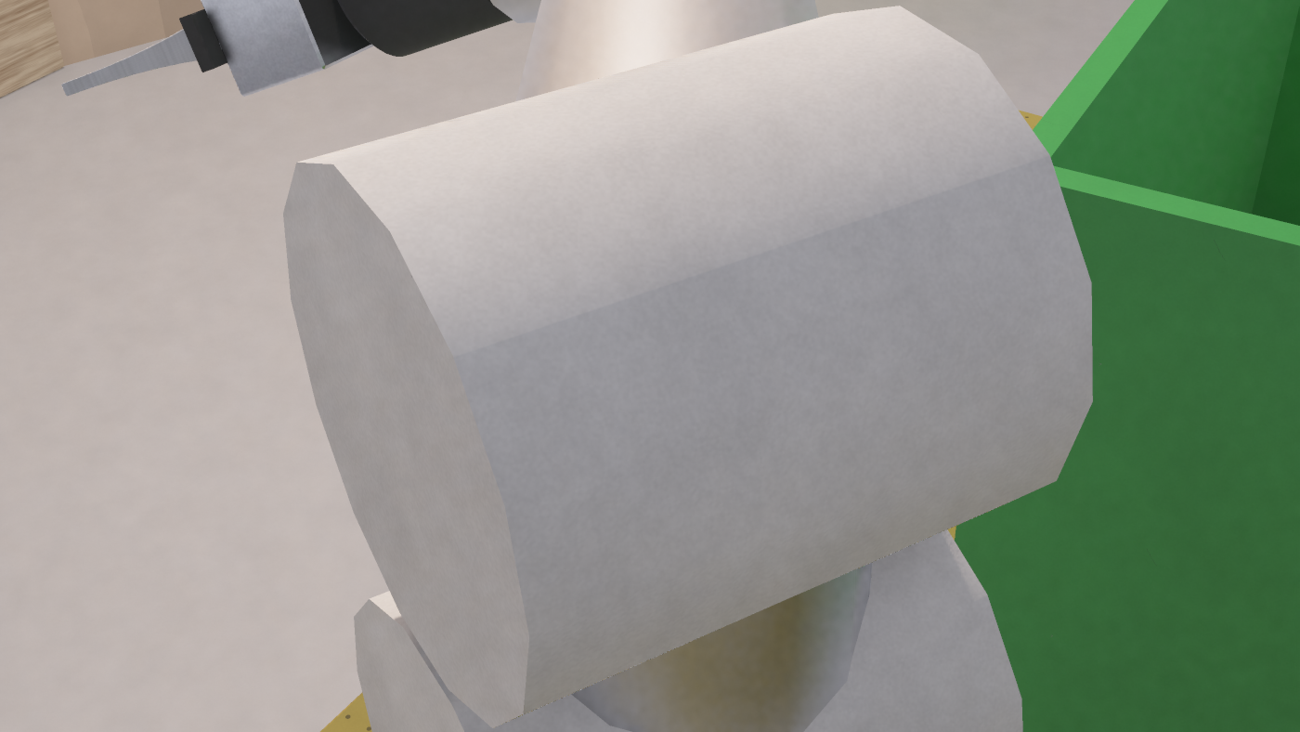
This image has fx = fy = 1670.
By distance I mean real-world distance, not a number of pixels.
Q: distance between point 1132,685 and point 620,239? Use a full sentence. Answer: The vector from point 1132,685 to point 620,239 has a length of 11.4 inches.
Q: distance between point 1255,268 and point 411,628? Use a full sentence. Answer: The vector from point 1255,268 to point 411,628 has a length of 8.2 inches.
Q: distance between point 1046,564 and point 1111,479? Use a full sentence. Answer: The vector from point 1046,564 to point 1111,479 has a length of 1.5 inches.
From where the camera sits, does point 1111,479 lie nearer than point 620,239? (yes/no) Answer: no
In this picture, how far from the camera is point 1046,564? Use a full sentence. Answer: Point 1046,564 sits 17.5 inches from the camera.
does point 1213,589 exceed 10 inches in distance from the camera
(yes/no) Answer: yes
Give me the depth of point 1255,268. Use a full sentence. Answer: Measured from the camera, point 1255,268 is 14.5 inches away.
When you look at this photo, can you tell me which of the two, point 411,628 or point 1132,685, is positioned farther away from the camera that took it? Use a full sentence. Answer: Out of point 411,628 and point 1132,685, the one further from the camera is point 1132,685.
